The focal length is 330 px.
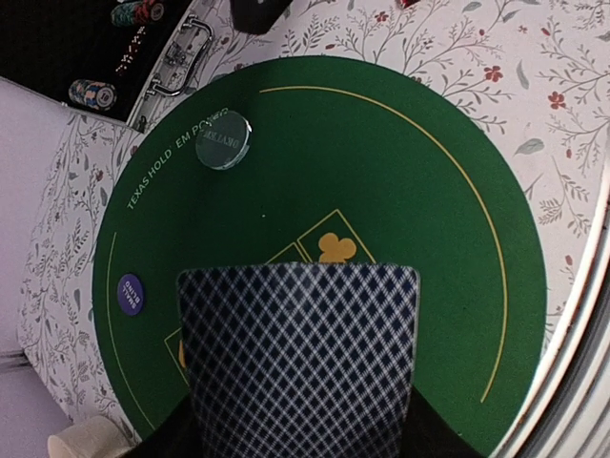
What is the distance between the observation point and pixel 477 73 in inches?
9.27

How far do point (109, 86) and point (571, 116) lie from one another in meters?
0.53

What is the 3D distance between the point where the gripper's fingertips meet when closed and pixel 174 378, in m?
0.27

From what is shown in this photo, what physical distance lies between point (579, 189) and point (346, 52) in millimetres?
242

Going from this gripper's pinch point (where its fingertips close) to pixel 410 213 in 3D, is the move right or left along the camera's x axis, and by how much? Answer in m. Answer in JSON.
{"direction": "right", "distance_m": 0.083}

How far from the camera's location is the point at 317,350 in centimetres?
7.1

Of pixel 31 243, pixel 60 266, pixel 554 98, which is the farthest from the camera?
pixel 31 243

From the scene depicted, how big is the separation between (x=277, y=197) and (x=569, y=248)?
0.25 m

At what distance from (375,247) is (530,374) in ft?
0.54

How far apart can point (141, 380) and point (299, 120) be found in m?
0.33

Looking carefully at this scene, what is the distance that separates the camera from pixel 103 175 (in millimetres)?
377

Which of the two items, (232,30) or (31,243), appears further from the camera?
(31,243)

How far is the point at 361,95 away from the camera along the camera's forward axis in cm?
26.7

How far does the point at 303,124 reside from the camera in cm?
28.2

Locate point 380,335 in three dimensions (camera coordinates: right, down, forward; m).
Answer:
(0.018, 0.026, 0.071)

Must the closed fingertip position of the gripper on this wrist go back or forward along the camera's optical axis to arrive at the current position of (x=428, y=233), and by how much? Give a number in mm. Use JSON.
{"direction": "forward", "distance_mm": 142}

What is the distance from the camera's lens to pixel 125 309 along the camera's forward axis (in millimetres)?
326

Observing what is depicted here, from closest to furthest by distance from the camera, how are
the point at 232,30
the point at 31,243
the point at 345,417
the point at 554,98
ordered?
the point at 345,417, the point at 554,98, the point at 232,30, the point at 31,243

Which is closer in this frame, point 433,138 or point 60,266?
point 433,138

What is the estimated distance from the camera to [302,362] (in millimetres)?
70

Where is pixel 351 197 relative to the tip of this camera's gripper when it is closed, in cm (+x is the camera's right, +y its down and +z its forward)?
(3.9, -7.3, 16.6)

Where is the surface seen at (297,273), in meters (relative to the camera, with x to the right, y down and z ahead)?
(-0.001, 0.011, 0.076)

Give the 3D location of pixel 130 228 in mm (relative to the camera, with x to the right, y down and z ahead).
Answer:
(-200, 4, 340)

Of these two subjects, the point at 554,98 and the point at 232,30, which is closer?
the point at 554,98

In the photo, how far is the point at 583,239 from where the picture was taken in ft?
0.63

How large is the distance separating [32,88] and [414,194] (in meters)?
0.52

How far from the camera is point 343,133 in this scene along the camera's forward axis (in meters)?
0.27
